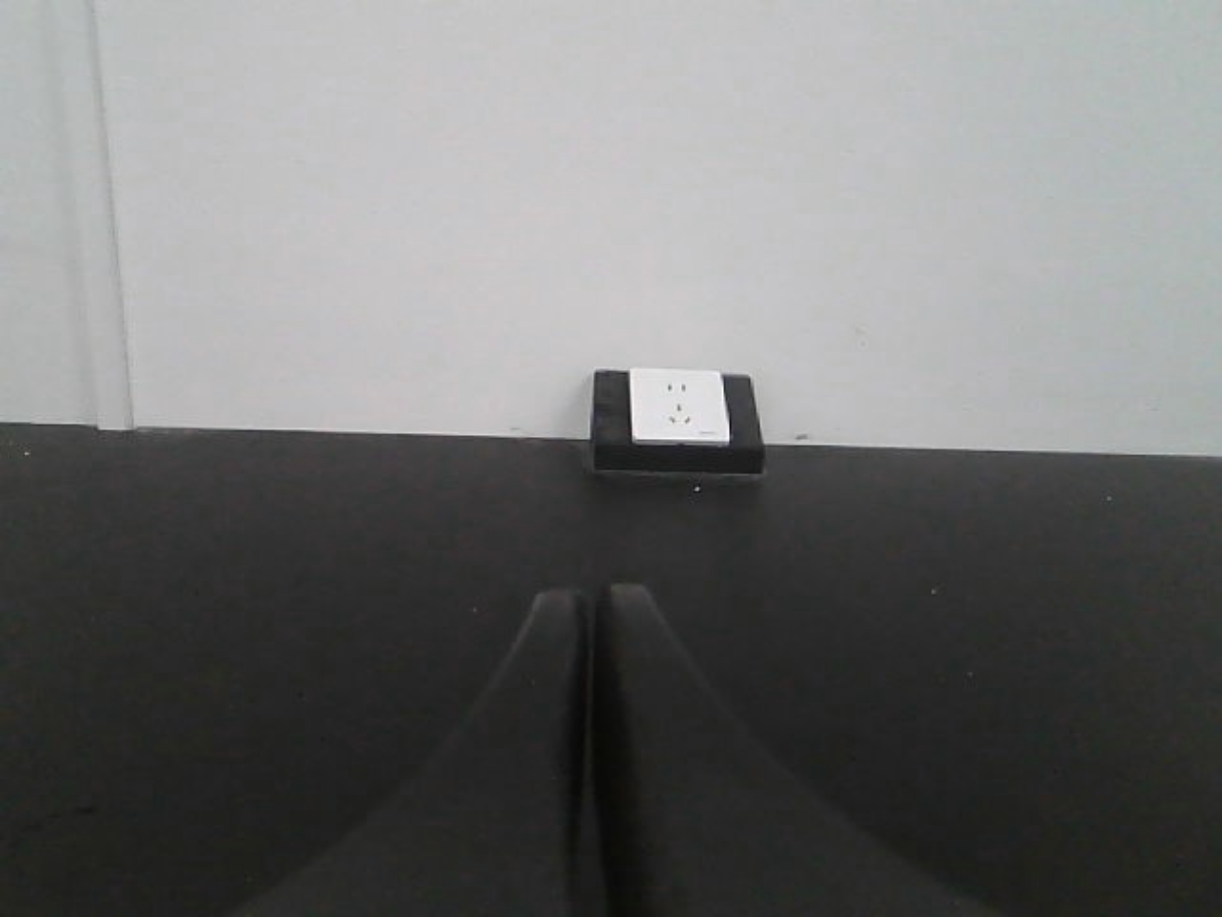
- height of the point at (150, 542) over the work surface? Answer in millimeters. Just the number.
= 0
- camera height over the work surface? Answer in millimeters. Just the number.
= 272
